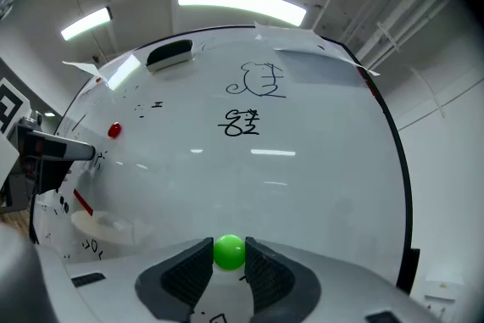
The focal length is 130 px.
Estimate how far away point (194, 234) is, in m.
0.120
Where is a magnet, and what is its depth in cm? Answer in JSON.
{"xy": [230, 251], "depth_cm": 10.4}
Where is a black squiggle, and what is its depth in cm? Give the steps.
Location: (241, 123)
Endpoints: (222, 122), (257, 122)
Span in the image = 257 - 222 = 35 px
Actual span ≈ 4.3 cm
Depth = focal length · actual span / span in the image = 130 · 4.3 / 35 = 16.0 cm
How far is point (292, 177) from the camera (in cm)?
12.6
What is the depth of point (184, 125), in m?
0.161
